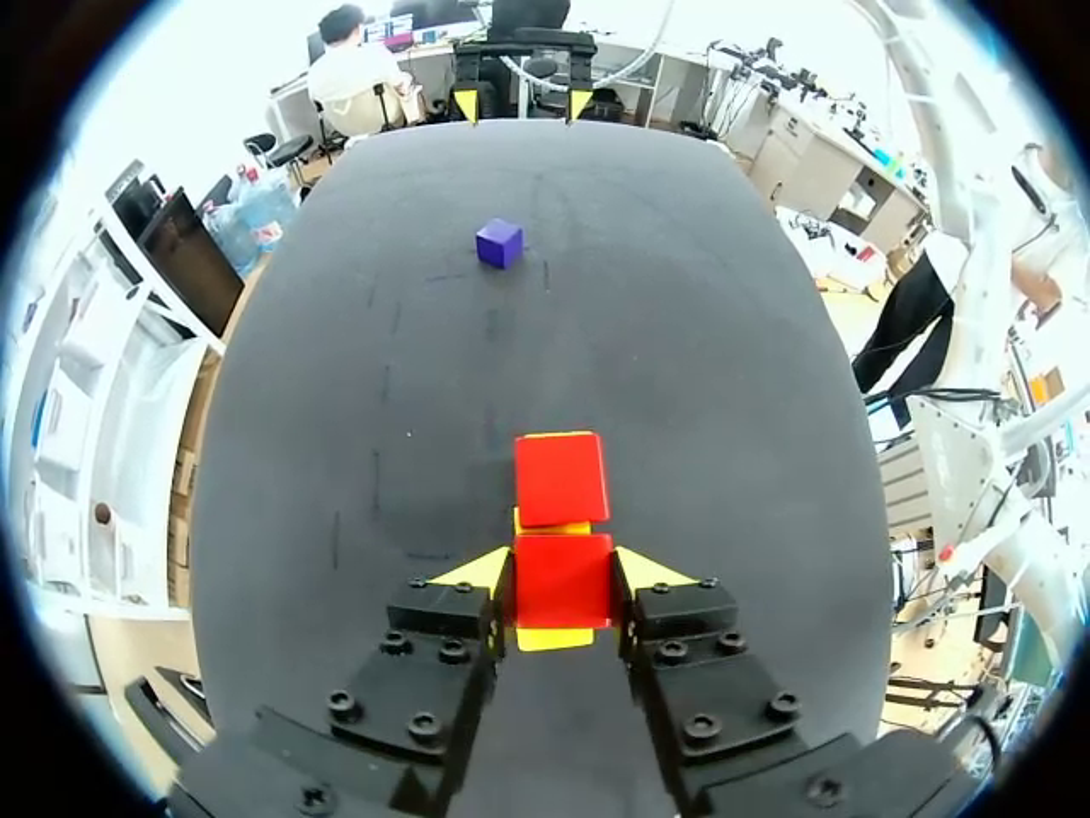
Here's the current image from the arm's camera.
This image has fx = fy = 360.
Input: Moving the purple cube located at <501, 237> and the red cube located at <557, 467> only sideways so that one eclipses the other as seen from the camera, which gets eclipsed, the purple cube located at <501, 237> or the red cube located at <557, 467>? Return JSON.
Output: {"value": "the purple cube"}
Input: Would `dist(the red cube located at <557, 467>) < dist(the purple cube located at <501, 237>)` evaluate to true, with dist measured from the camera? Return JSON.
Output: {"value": "yes"}
